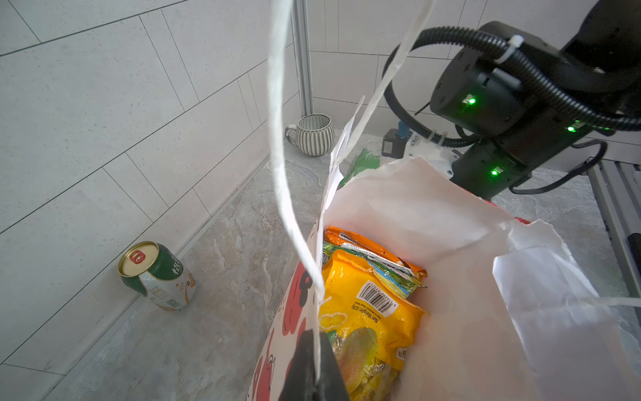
From the image, estimate how long the green-and-white can @ x=152, y=272 really is. Measure in centimetres.

close to 11.9 cm

The green-and-white can @ x=152, y=272 from the striped mug @ x=319, y=141, distance? Measure in centimetres.

The distance is about 45.1 cm.

the green-and-white can @ x=152, y=272 or the yellow packet @ x=368, y=319 nearer to camera

Should be the yellow packet.

